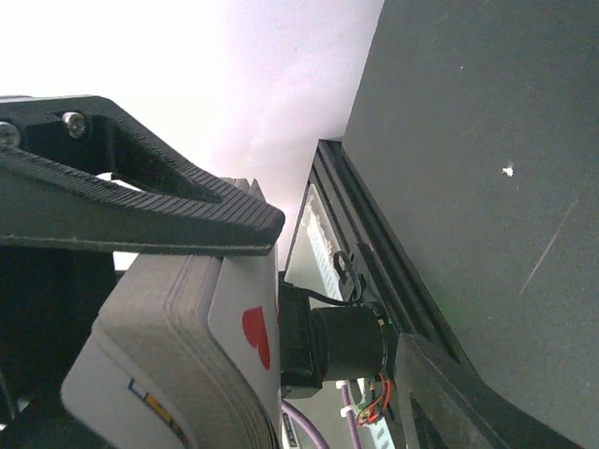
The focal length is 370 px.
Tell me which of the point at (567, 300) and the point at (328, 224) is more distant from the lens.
The point at (328, 224)
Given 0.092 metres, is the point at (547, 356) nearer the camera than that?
No
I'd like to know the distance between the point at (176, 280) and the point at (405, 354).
0.057 metres
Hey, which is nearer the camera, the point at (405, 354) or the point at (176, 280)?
The point at (176, 280)
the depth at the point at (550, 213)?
0.187 metres
